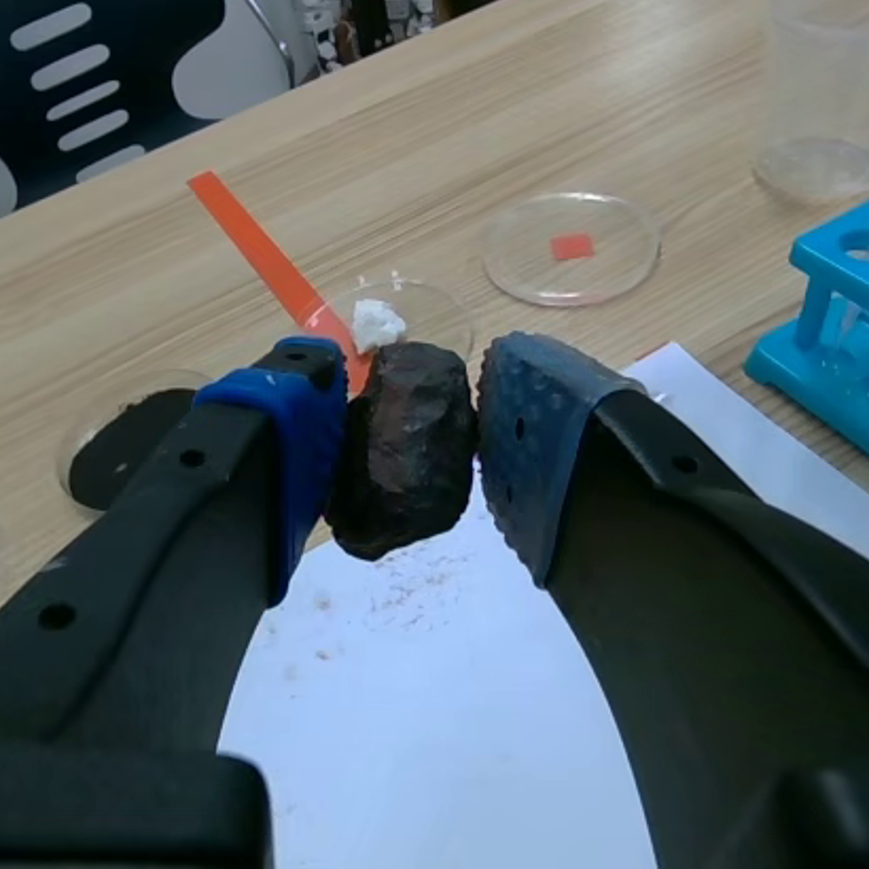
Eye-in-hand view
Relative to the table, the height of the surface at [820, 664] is 21.0 cm.
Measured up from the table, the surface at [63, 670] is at 22.6 cm.
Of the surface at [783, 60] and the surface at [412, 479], the surface at [783, 60] is lower.
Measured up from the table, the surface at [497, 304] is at 0.0 cm.
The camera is 28.8 cm above the table.
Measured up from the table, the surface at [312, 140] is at 0.0 cm.
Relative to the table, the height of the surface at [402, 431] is 18.3 cm.
